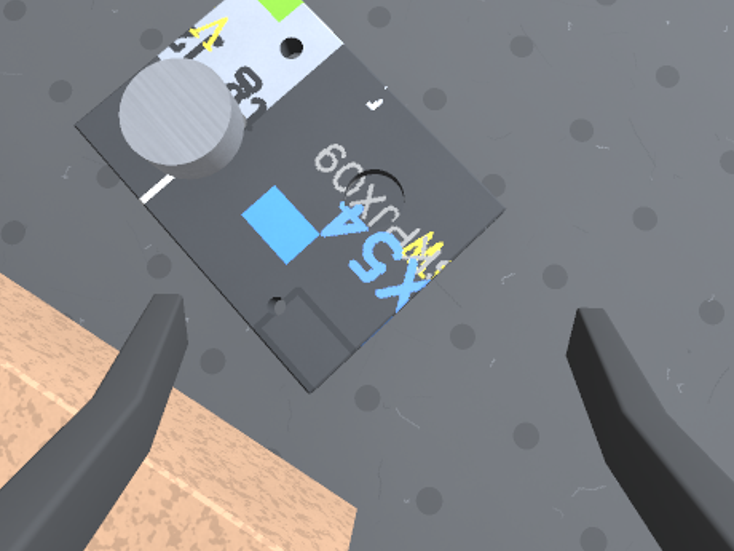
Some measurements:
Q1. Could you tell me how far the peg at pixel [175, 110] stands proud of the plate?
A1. Roughly 0.6 inches.

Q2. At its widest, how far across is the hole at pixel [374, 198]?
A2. Roughly 0.6 inches.

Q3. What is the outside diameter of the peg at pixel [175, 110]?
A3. Roughly 1.1 inches.

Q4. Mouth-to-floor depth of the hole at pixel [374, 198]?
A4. Roughly 0.2 inches.

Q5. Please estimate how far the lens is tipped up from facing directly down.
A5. Roughly 6 deg.

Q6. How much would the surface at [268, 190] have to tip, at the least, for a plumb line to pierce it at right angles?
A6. Roughly 0 deg.

